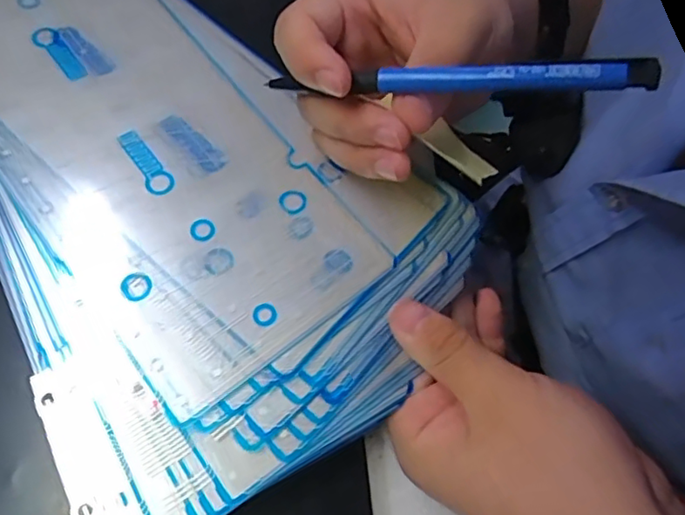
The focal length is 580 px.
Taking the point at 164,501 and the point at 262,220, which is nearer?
the point at 164,501

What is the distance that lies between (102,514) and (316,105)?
168 millimetres

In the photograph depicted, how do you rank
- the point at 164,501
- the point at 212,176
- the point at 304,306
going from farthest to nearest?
the point at 212,176
the point at 304,306
the point at 164,501

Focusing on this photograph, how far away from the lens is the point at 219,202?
24.7cm

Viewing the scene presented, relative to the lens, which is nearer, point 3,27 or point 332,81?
point 332,81

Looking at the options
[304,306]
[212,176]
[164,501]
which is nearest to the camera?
[164,501]

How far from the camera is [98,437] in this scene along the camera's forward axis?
0.21 m

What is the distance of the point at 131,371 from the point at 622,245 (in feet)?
0.74

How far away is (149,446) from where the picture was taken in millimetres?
207

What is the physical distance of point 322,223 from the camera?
24.6 cm

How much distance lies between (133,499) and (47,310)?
8.1 centimetres

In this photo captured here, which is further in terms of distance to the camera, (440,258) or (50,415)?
(440,258)

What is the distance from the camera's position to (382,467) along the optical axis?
24.8 centimetres

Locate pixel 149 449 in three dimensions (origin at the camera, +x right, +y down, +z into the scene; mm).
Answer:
(-69, 69, 206)

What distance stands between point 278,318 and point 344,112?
8.3 cm

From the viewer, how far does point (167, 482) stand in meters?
0.20

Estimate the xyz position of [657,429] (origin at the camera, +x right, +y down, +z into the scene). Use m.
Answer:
(0.143, 0.078, 0.261)

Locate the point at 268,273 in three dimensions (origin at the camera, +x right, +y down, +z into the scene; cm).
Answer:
(-3.0, 0.7, 23.4)

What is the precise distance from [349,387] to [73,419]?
0.10 m

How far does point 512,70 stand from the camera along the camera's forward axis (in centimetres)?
19.7

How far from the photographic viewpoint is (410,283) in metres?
0.24

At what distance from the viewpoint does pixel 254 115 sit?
0.27 m

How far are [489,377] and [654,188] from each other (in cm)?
10.1
